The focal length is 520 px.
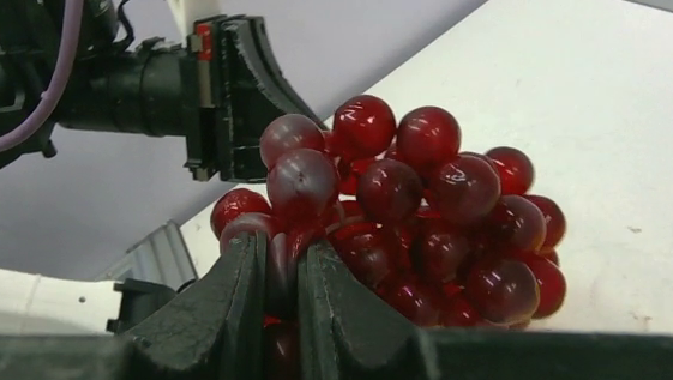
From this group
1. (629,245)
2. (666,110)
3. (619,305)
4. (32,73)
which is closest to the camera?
(32,73)

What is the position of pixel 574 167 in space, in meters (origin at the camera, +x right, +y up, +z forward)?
(0.261, 0.025, 0.596)

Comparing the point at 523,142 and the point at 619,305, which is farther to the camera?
the point at 523,142

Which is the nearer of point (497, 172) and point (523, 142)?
point (497, 172)

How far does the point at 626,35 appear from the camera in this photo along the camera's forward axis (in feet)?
2.284

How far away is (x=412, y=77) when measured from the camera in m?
0.826

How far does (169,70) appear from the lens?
312 mm

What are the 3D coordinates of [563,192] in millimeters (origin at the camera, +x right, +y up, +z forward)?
(242, -2, 581)

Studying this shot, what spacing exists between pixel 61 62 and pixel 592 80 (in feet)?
2.005

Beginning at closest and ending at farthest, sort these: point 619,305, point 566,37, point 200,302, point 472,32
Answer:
1. point 200,302
2. point 619,305
3. point 566,37
4. point 472,32

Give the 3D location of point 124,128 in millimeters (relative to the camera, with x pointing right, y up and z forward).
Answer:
(-140, 40, 332)

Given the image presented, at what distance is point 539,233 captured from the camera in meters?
0.175

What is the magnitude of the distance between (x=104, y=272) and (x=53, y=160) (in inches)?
8.52

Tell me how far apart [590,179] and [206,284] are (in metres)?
0.562

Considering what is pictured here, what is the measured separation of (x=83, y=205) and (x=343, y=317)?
2.519 feet

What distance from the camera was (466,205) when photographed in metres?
0.166

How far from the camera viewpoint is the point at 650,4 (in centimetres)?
73.7

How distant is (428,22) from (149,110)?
2.160 ft

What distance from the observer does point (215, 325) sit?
0.081m

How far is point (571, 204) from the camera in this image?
0.567 meters

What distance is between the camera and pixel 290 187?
141 mm

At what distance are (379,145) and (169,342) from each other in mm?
112

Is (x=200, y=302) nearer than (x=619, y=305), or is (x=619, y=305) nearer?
(x=200, y=302)
